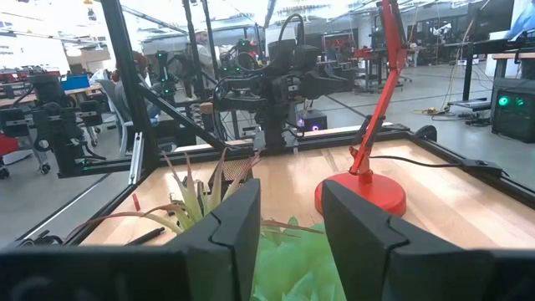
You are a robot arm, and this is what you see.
The left-right offset of the red desk lamp with respect to the end effector is 0.172 metres to the right.
The gripper's remaining advance to be level with the red desk lamp is 0.310 metres.
